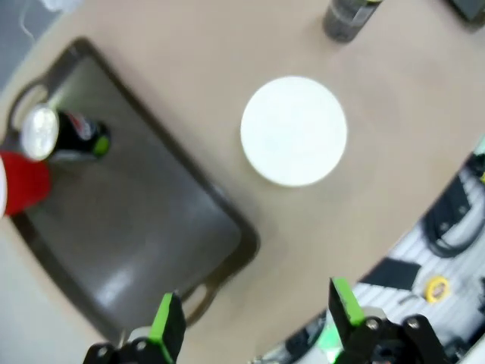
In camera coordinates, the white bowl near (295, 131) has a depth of 28.0 cm.
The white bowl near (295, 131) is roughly 11.5 cm across.
